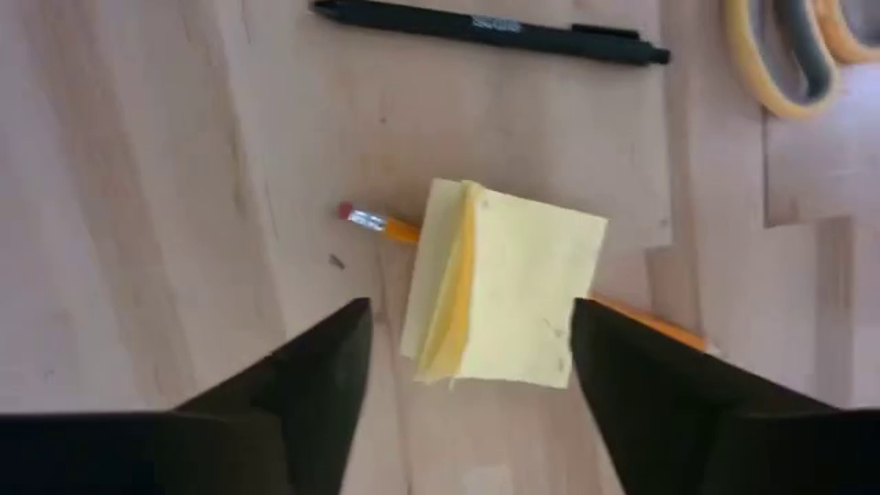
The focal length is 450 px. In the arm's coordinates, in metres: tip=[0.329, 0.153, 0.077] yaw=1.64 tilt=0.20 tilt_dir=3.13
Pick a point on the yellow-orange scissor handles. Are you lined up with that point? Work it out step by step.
Yellow-orange scissor handles: pixel (788, 55)
Spot straight below the gripper: (464, 268)
Error right in the image ~ 0.140 m
Error up in the image ~ 0.086 m
Image right, in the arm's axes = (cos(yaw), sin(yaw)) = (cos(1.64), sin(1.64)) = (-0.069, 0.998)
Image up, in the arm's axes = (-sin(yaw), cos(yaw)) = (-0.998, -0.069)
Move = error right * image right + error up * image up = 0.140 * (-0.069, 0.998) + 0.086 * (-0.998, -0.069) = (-0.095, 0.134) m
Target = tip + move = (0.329, 0.153) + (-0.095, 0.134) = (0.234, 0.287) m
Length of the move = sqrt((-0.095)**2 + 0.134**2) = 0.164 m
Lined up (within 0.02 m)? 0.164 >= 0.02, so no
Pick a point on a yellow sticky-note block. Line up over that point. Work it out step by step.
Yellow sticky-note block: pixel (508, 281)
Spot straight below the gripper: (464, 268)
Error right in the image ~ 0.019 m
Error up in the image ~ -0.006 m
Image right, in the arm's axes = (cos(yaw), sin(yaw)) = (cos(1.64), sin(1.64)) = (-0.069, 0.998)
Image up, in the arm's axes = (-sin(yaw), cos(yaw)) = (-0.998, -0.069)
Move = error right * image right + error up * image up = 0.019 * (-0.069, 0.998) + (-0.006) * (-0.998, -0.069) = (0.005, 0.019) m
Target = tip + move = (0.329, 0.153) + (0.005, 0.019) = (0.334, 0.172) m
Length of the move = sqrt(0.005**2 + 0.019**2) = 0.01965 m
Lined up already (within 0.02 m)? 0.01965 < 0.02, so yes
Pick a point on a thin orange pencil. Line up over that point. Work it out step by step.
Thin orange pencil: pixel (374, 222)
Spot straight below the gripper: (464, 268)
Error right in the image ~ -0.035 m
Error up in the image ~ 0.014 m
Image right, in the arm's axes = (cos(yaw), sin(yaw)) = (cos(1.64), sin(1.64)) = (-0.069, 0.998)
Image up, in the arm's axes = (-sin(yaw), cos(yaw)) = (-0.998, -0.069)
Move = error right * image right + error up * image up = -0.035 * (-0.069, 0.998) + 0.014 * (-0.998, -0.069) = (-0.012, -0.036) m
Target = tip + move = (0.329, 0.153) + (-0.012, -0.036) = (0.317, 0.117) m
Length of the move = sqrt((-0.012)**2 + (-0.036)**2) = 0.038 m
Lined up already (within 0.02 m)? 0.038 >= 0.02, so no
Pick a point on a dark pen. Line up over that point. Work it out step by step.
Dark pen: pixel (490, 32)
Spot straight below the gripper: (464, 268)
Error right in the image ~ 0.011 m
Error up in the image ~ 0.089 m
Image right, in the arm's axes = (cos(yaw), sin(yaw)) = (cos(1.64), sin(1.64)) = (-0.069, 0.998)
Image up, in the arm's axes = (-sin(yaw), cos(yaw)) = (-0.998, -0.069)
Move = error right * image right + error up * image up = 0.011 * (-0.069, 0.998) + 0.089 * (-0.998, -0.069) = (-0.090, 0.005) m
Target = tip + move = (0.329, 0.153) + (-0.090, 0.005) = (0.239, 0.158) m
Length of the move = sqrt((-0.090)**2 + 0.005**2) = 0.090 m
Lined up already (within 0.02 m)? 0.090 >= 0.02, so no
